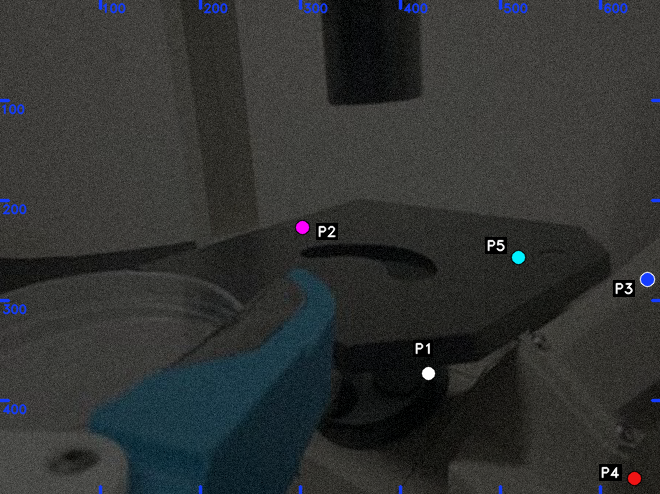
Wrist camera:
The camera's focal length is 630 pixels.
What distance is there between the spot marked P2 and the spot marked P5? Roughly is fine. ~16 centimeters
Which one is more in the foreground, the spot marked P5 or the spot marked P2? the spot marked P5
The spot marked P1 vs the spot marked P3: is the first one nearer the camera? no
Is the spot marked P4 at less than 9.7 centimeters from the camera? no
